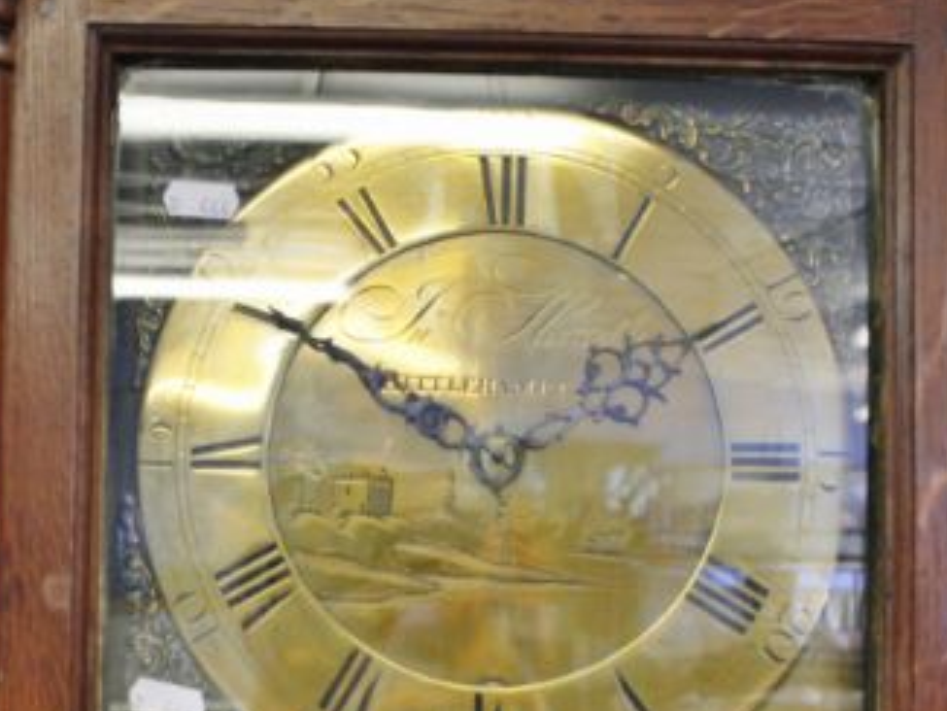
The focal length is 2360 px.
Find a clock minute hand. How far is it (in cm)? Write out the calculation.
Pixel: (415, 406)
Edge pixels: (240, 304), (517, 473)
Size in the image = √((517 - 240)² + (473 - 304)²) = 324 px
Real size ≈ 12.4 cm
Depth = focal length × real size / size in the image = 2360 × 12.4 / 324 = 90.3 cm
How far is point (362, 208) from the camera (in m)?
0.914
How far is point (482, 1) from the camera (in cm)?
88.8
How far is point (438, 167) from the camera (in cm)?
91.4
